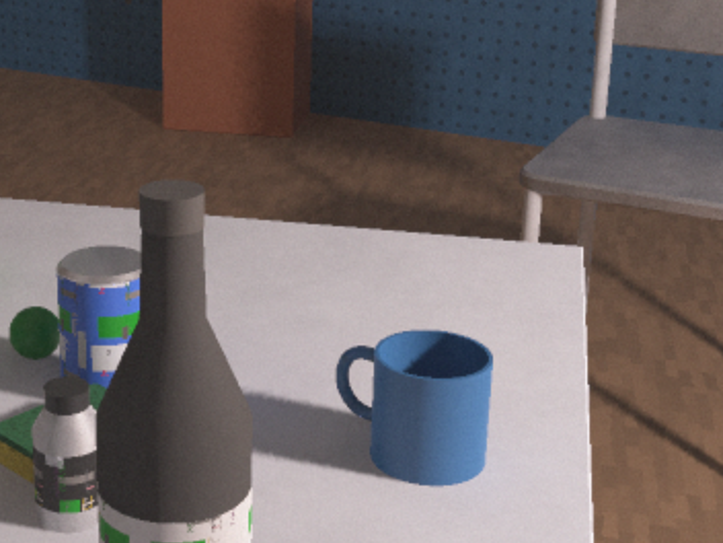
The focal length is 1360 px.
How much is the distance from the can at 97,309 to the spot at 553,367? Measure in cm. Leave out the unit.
38.8

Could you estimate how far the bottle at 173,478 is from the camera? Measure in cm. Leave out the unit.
62.5

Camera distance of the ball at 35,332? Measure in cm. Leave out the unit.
110.1

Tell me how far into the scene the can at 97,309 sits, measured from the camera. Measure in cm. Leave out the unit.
101.8

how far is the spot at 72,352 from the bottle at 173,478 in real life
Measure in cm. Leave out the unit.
43.7

